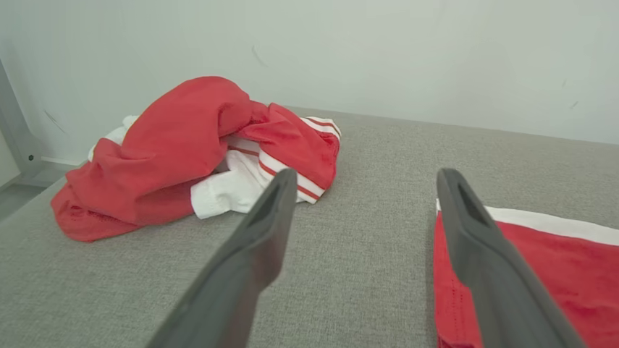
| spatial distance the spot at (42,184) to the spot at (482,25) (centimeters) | 89.1 |
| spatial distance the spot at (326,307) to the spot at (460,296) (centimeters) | 7.9 |
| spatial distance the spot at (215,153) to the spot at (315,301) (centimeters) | 12.4 |
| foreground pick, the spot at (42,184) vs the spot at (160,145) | spot at (160,145) |
